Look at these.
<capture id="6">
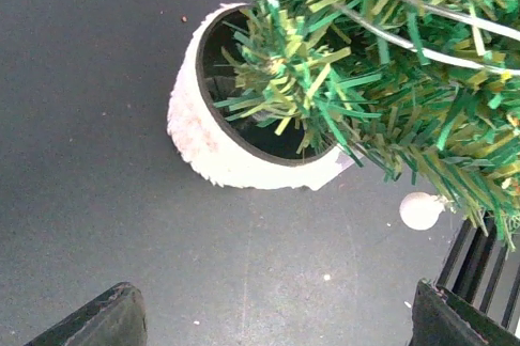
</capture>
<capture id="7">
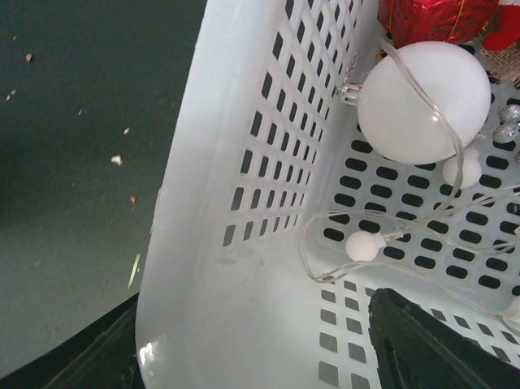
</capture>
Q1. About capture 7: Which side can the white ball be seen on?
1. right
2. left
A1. 1

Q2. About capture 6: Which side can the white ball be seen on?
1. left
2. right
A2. 2

